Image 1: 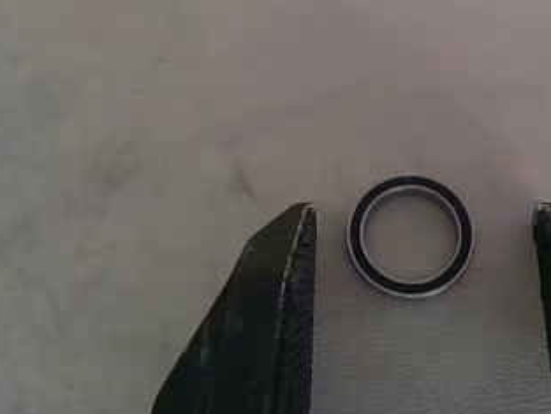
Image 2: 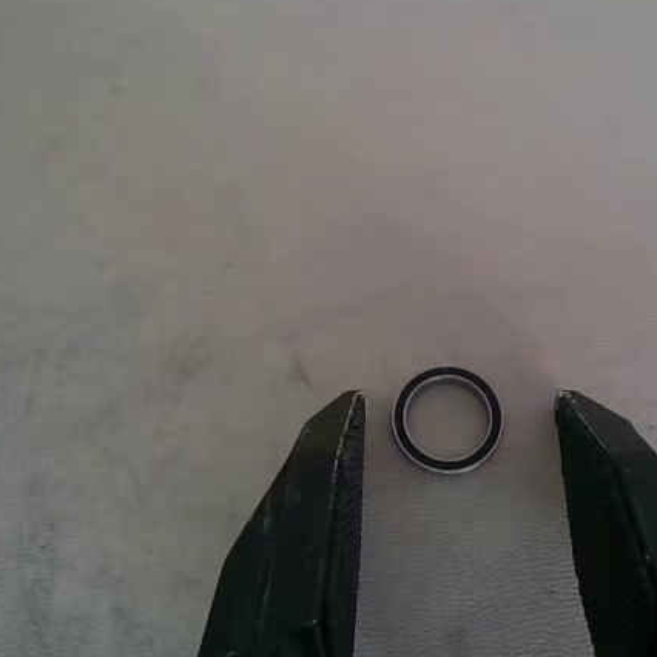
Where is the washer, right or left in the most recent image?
right

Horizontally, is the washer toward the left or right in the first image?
right

